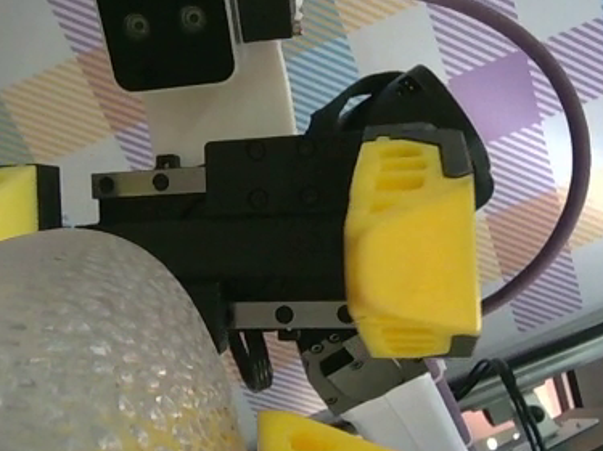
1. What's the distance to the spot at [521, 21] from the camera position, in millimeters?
That's 684 mm.
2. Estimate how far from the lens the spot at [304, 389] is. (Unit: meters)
Looks like 0.796 m.
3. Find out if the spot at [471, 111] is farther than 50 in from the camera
no
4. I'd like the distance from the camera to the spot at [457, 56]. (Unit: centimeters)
It's about 68.7 cm away.
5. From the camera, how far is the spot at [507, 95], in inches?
Estimated at 28.1 in.
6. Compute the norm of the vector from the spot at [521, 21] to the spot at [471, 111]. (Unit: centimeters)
It's about 10.4 cm.
